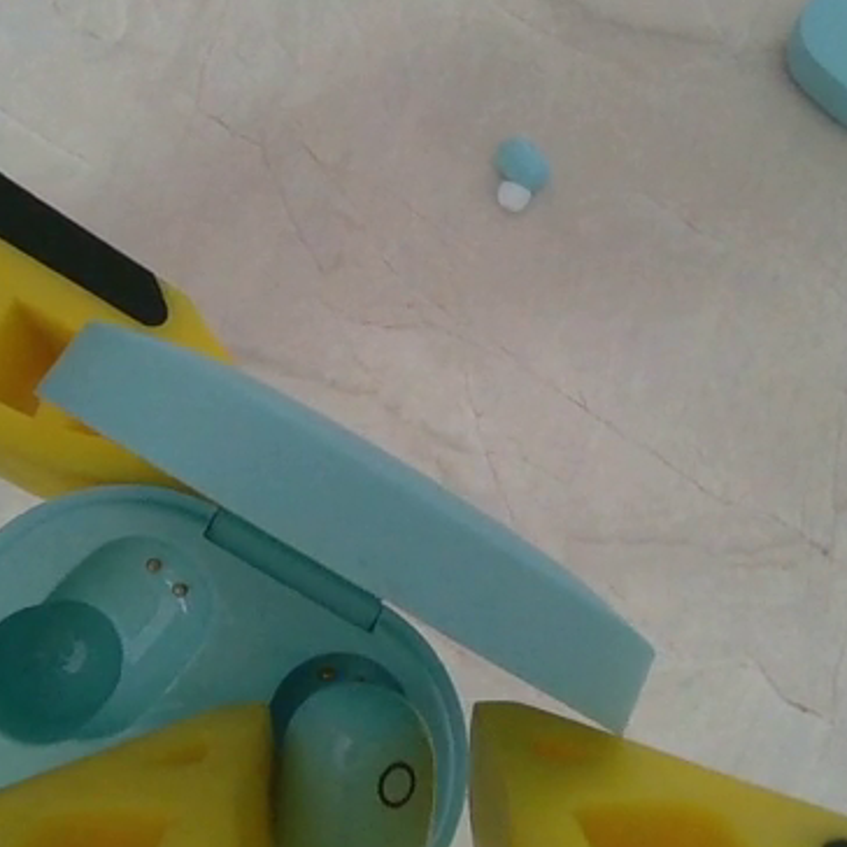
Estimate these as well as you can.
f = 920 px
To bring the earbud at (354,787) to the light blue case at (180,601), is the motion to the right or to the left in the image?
Left
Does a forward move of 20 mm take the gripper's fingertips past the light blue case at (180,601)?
Yes
